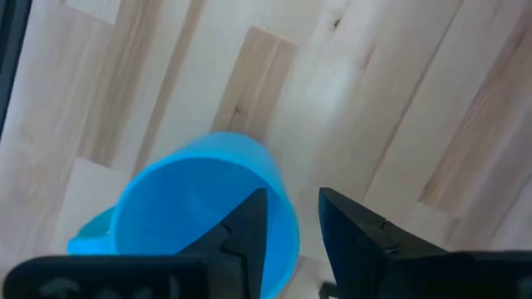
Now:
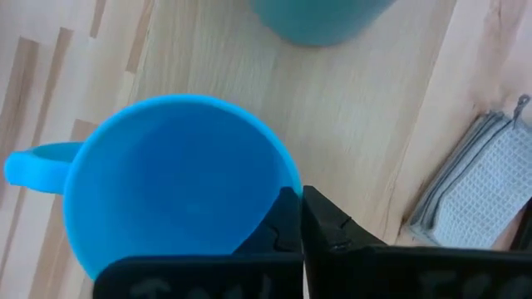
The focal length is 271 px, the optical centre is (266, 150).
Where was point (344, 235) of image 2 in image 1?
on the gripper
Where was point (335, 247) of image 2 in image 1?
on the gripper
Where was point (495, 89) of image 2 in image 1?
out of view
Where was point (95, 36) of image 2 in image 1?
out of view
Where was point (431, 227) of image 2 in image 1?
out of view
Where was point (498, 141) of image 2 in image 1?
out of view
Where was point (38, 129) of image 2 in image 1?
[183, 39]
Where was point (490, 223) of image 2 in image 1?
out of view
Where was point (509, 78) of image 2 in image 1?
out of view
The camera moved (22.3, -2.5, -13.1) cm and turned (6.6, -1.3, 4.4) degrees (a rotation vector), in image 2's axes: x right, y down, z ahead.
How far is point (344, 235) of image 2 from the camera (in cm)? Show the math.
Same point in image 1: it moves with the camera, so can't triangulate
Estimated depth ~ 6.6 cm
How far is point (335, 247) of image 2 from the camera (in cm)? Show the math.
Same point in image 1: it moves with the camera, so can't triangulate
Estimated depth ~ 6.2 cm
